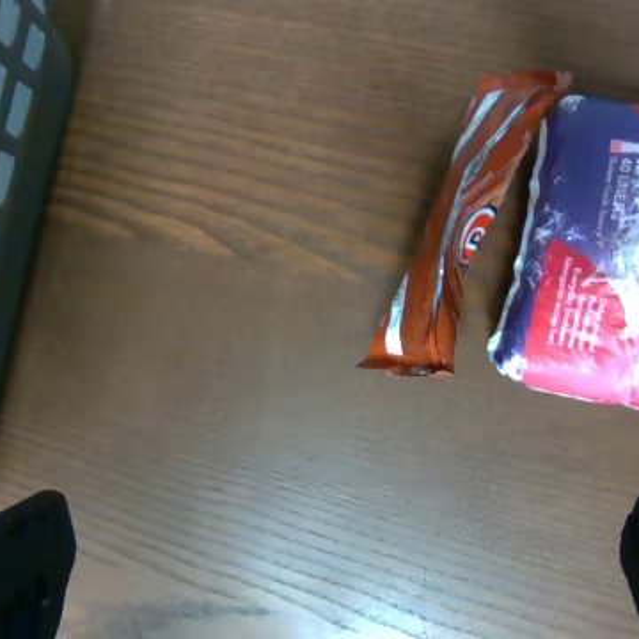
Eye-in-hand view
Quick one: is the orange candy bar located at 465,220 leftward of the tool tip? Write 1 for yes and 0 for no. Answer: 0
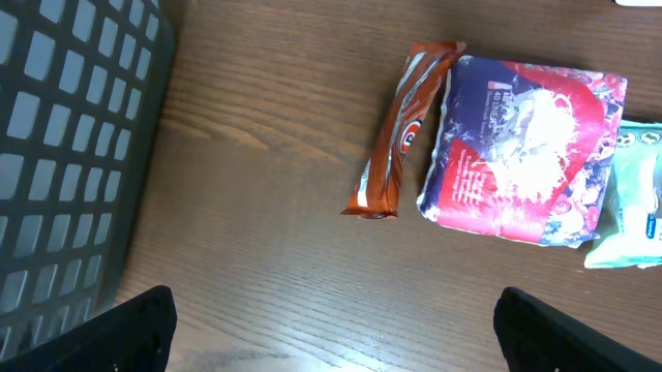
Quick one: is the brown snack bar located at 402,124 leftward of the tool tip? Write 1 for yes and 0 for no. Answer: 0
